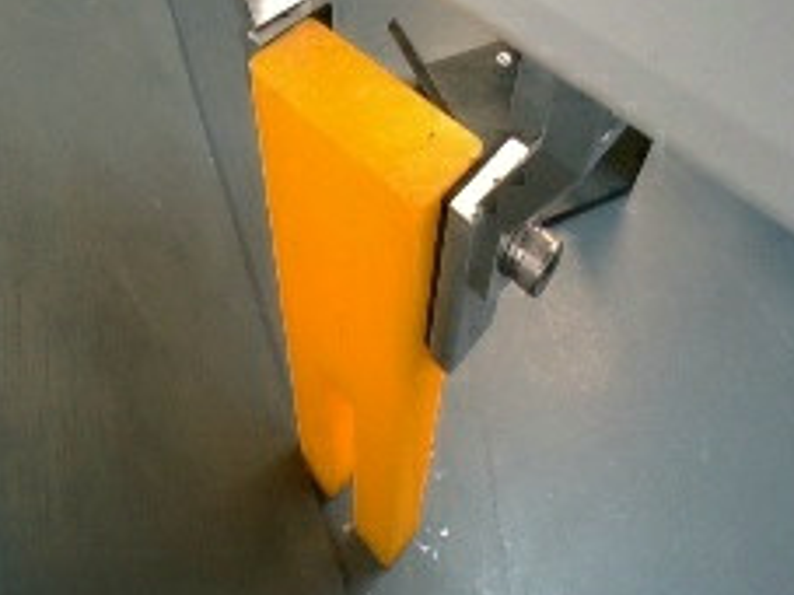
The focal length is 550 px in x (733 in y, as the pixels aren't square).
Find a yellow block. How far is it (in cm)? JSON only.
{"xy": [358, 169], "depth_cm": 11.2}
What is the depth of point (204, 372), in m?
0.22
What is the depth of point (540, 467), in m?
0.24
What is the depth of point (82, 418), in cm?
16.8
